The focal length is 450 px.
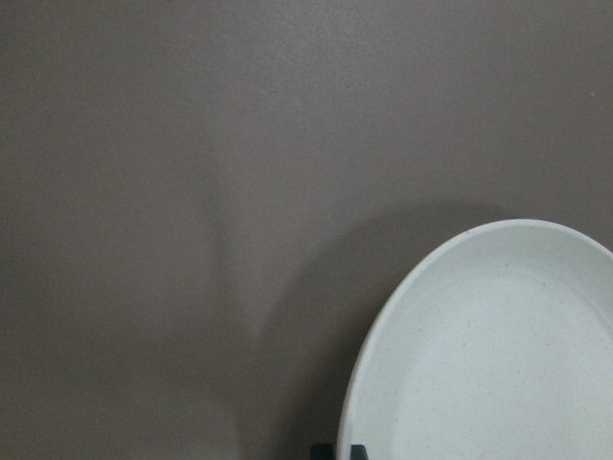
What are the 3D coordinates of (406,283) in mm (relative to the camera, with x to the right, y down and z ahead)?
(37, 19, 168)

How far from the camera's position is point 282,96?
0.599 feet

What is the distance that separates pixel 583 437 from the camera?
0.21 m

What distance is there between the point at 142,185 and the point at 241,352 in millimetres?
71

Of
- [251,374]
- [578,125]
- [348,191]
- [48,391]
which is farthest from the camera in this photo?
[578,125]

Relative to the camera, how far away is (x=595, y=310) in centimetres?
22.1

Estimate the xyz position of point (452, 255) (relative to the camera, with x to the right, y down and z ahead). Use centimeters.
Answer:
(5.9, 0.9, 18.2)

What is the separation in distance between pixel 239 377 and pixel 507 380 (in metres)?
0.12

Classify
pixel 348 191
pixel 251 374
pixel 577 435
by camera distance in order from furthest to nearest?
pixel 577 435 > pixel 348 191 > pixel 251 374

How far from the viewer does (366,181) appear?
7.54 inches

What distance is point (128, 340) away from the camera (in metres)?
0.15

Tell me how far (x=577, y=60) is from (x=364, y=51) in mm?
131

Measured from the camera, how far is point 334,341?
0.588 feet

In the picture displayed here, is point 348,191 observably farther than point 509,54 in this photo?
No

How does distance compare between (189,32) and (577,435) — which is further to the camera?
(577,435)

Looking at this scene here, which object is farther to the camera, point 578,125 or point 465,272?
point 578,125

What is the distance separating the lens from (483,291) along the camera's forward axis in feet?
0.65

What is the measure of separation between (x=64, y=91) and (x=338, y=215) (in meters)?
0.11

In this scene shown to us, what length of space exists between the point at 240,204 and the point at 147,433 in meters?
0.09

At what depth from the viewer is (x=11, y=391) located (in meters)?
0.14

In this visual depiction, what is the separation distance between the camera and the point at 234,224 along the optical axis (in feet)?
0.56

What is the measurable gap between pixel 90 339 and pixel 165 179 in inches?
2.40

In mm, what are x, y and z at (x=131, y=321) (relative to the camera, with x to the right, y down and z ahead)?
(-61, 31, 155)
